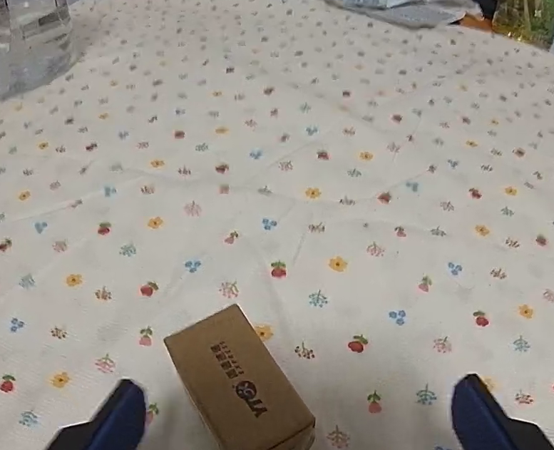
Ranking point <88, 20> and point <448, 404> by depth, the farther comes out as point <88, 20>.
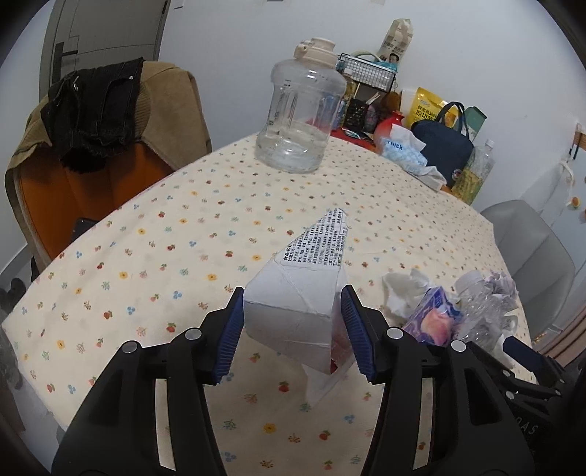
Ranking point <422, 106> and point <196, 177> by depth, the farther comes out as point <422, 106>.
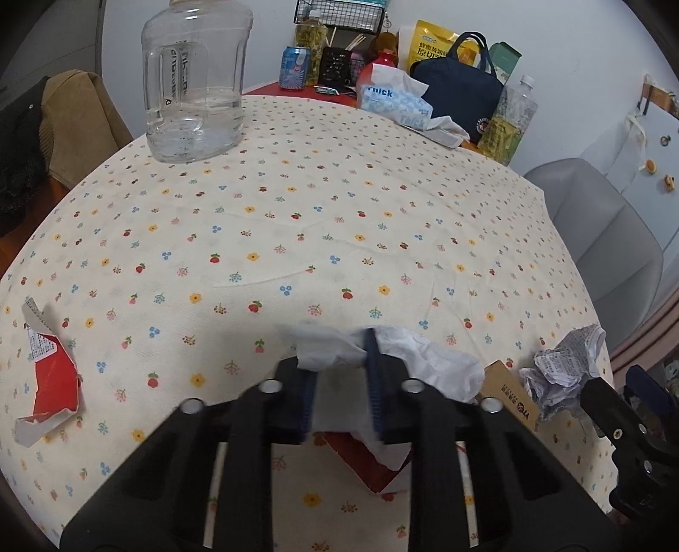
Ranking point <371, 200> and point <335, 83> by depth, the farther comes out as point <335, 83>.
